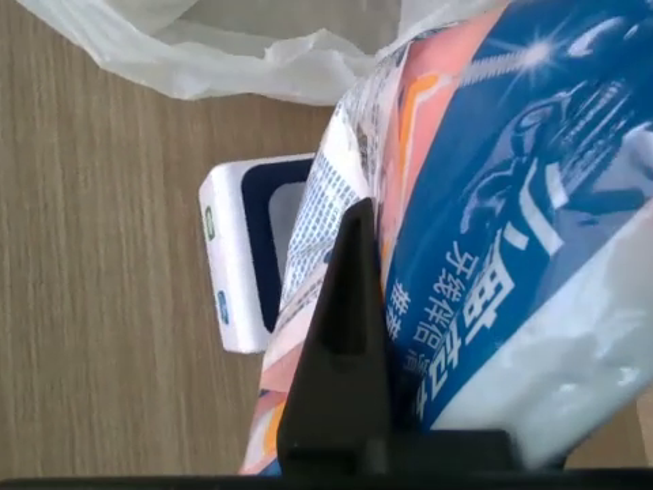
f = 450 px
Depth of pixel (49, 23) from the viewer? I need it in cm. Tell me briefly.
Approximately 23.5cm.
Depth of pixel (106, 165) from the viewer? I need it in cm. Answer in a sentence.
I'd estimate 23.5cm.
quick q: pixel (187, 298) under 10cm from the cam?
Nope.
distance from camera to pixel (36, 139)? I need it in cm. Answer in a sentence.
The camera is 22.6cm from pixel (36, 139).
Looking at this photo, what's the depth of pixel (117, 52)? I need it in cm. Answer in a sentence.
That's 23.0cm.
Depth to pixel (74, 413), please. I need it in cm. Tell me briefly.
Depth: 21.5cm.
